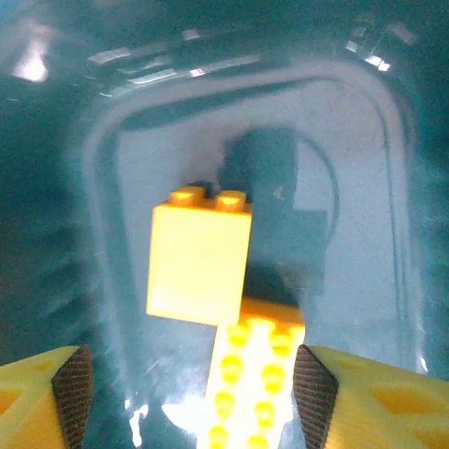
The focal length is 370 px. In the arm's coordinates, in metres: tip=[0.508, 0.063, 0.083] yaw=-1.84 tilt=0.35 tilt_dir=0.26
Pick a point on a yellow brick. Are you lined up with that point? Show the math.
Yellow brick: pixel (200, 236)
Where the gripper would land: (209, 312)
Gap right in the picture ≈ -0.003 m
Gap up in the picture ≈ 0.027 m
Picture right, in the arm's axes = (cos(yaw), sin(yaw)) = (cos(-1.84), sin(-1.84)) = (-0.266, -0.964)
Picture up, in the arm's axes = (-sin(yaw), cos(yaw)) = (0.964, -0.266)
Move = gap right × picture right + gap up × picture up = -0.003 × (-0.266, -0.964) + 0.027 × (0.964, -0.266) = (0.027, -0.004) m
New position = tip + move = (0.508, 0.063) + (0.027, -0.004) = (0.535, 0.059) m
Distance to move = √(0.027² + (-0.004)²) = 0.027 m
Lined up (within 0.02 m)? 0.027 ≥ 0.02, so no
